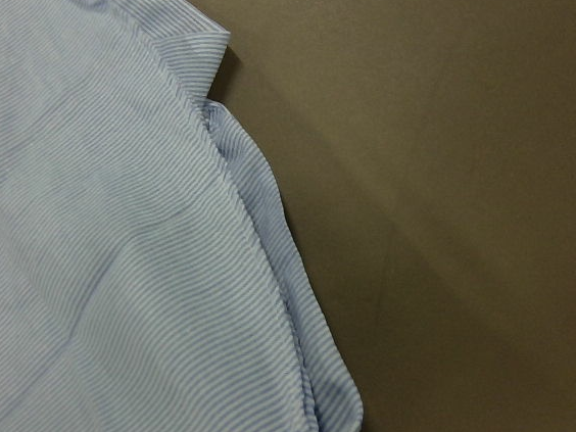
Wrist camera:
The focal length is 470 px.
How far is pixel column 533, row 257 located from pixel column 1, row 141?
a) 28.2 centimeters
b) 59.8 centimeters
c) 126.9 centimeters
a)
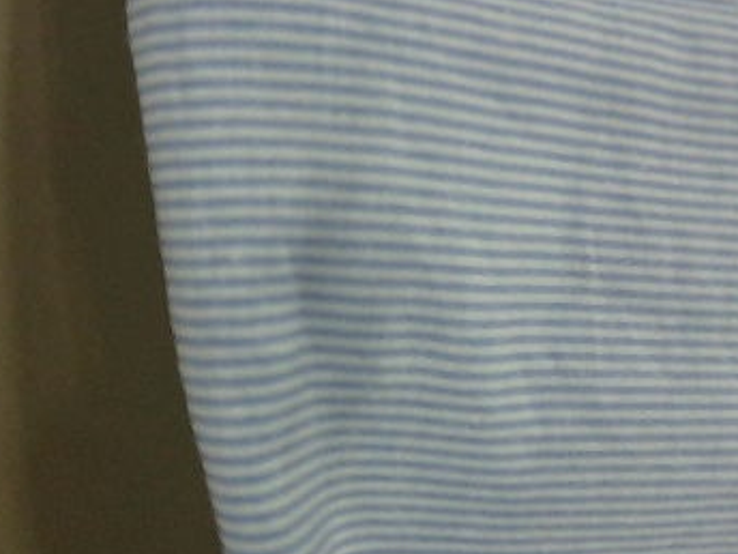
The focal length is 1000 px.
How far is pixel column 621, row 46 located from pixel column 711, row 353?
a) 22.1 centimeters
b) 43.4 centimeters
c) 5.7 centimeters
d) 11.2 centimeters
c)
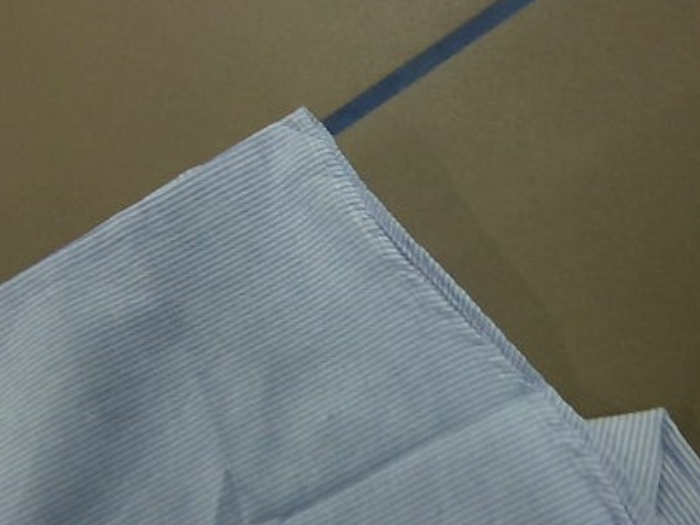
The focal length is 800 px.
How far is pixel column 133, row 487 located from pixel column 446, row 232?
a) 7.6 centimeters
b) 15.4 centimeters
b)
